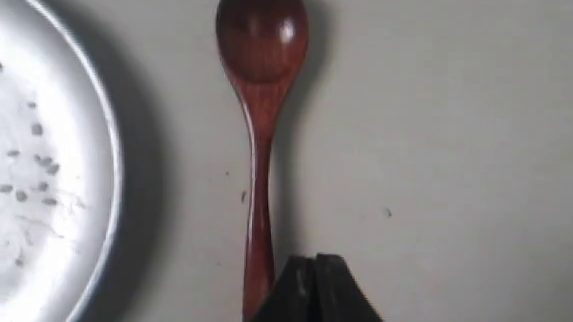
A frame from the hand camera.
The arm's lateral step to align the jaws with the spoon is 2.2 centimeters to the left.
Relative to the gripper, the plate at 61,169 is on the left.
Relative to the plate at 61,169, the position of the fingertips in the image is lower.
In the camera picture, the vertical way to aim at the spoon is up.
